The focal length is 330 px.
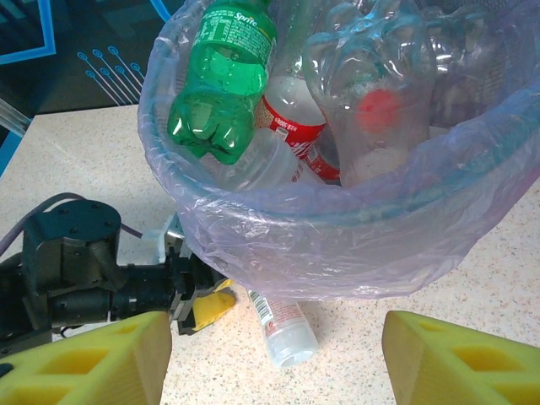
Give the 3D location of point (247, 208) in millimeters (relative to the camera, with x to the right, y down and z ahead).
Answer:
(-12, 1, 165)

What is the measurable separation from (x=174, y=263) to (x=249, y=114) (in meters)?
0.178

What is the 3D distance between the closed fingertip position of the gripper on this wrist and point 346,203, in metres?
0.075

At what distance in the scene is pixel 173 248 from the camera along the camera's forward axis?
0.360m

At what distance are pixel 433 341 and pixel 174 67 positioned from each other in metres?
0.243

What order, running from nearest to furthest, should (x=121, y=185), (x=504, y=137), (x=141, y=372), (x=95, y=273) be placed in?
(x=141, y=372) < (x=504, y=137) < (x=95, y=273) < (x=121, y=185)

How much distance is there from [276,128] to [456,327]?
0.708ft

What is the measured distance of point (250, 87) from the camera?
23.9 cm

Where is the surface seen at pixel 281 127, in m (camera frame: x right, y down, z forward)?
(0.008, -0.063, 0.267)

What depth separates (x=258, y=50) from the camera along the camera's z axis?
0.236 metres

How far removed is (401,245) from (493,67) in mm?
156

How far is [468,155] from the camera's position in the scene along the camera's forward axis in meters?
0.137

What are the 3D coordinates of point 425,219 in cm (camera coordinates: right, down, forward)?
(6.5, 0.6, 13.8)

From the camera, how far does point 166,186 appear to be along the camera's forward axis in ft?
0.643

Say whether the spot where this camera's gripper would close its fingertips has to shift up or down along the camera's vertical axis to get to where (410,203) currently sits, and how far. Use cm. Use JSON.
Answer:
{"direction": "up", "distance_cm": 3.5}

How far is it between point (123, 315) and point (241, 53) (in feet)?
0.832

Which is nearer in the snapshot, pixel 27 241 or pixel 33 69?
pixel 27 241

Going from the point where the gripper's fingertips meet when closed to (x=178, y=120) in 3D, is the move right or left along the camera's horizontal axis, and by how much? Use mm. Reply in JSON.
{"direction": "left", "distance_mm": 65}

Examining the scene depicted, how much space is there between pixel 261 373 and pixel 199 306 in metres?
0.110

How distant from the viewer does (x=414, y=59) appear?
0.206 meters

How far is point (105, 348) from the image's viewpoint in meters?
0.070

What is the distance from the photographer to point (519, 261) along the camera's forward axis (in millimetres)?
367

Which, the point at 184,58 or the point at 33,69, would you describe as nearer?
the point at 184,58

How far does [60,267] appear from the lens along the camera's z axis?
25.9cm

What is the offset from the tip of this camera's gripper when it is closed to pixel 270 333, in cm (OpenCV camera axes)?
(-0.2, 10.4, 26.3)

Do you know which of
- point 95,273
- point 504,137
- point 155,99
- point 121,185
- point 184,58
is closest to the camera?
point 504,137

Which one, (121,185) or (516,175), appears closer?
(516,175)
